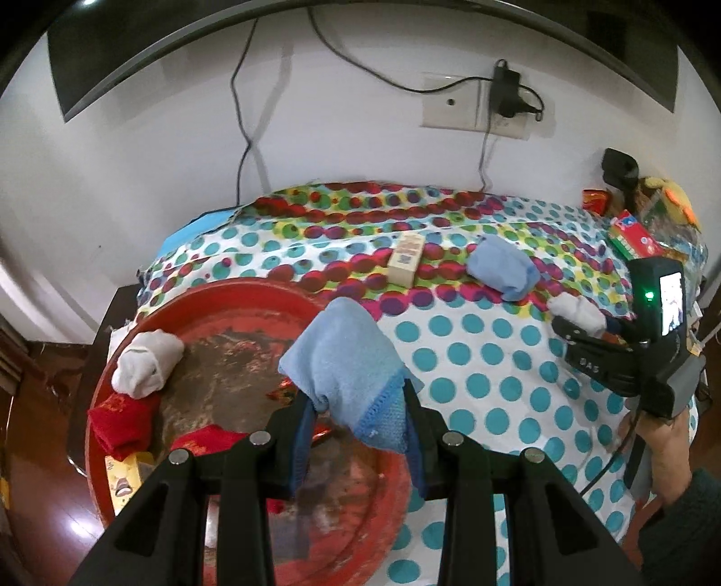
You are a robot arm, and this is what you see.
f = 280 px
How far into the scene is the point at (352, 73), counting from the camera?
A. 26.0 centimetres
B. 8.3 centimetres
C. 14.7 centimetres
A

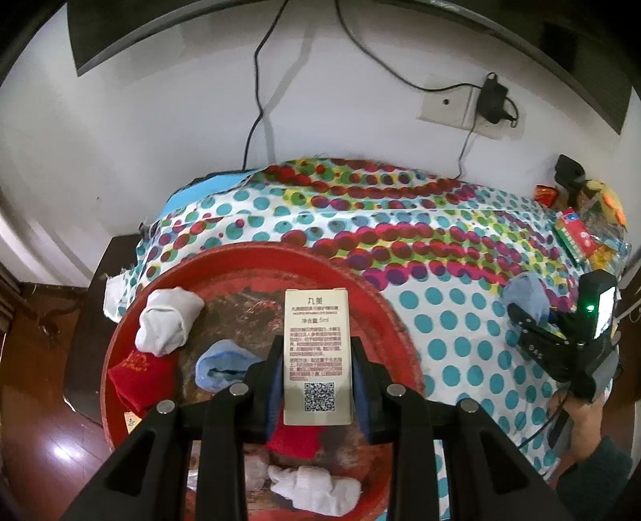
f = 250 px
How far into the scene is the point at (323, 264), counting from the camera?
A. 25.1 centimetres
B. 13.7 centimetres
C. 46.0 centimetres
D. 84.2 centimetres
A

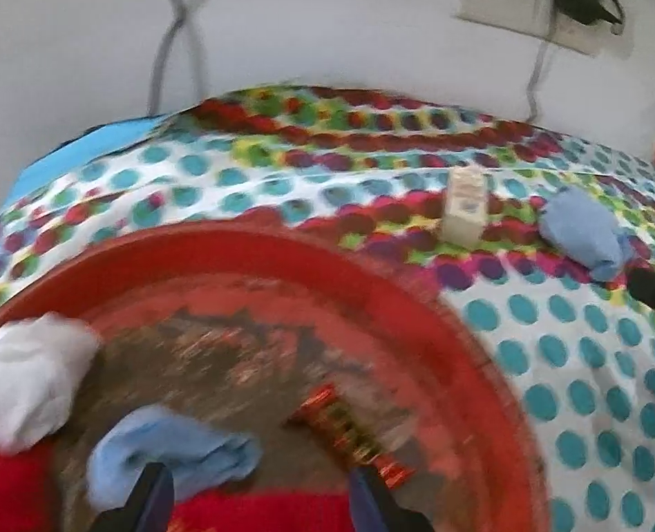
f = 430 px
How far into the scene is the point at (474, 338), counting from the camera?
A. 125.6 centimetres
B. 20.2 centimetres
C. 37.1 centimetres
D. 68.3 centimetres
B

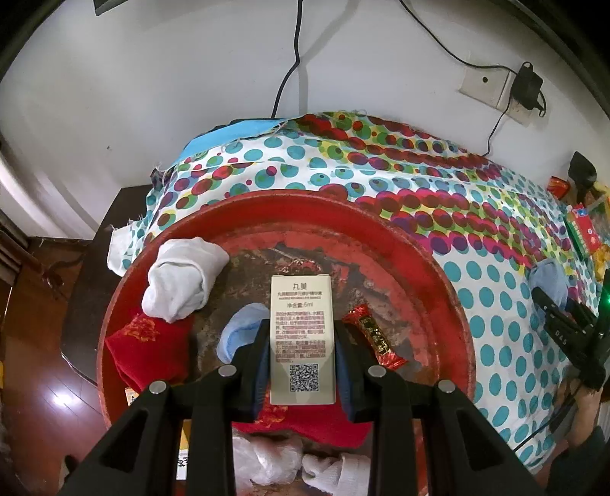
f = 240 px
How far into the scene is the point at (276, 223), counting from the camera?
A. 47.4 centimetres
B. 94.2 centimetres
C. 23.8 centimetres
C

